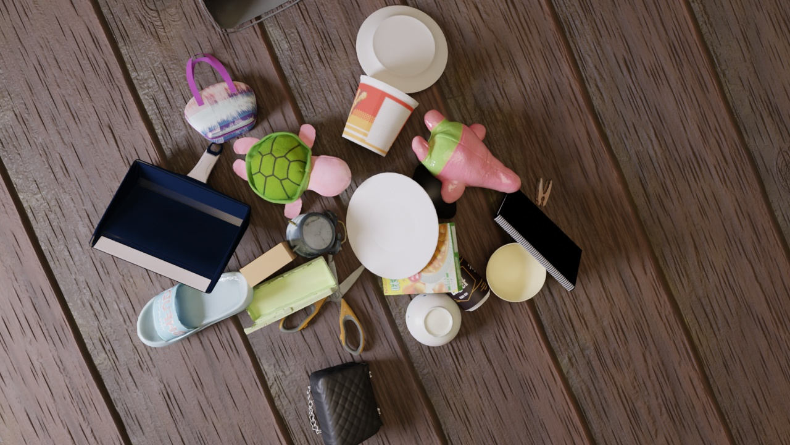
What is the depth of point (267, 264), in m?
1.061
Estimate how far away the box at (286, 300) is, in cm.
109.6
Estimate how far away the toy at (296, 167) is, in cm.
110.5
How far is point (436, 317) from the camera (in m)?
1.112
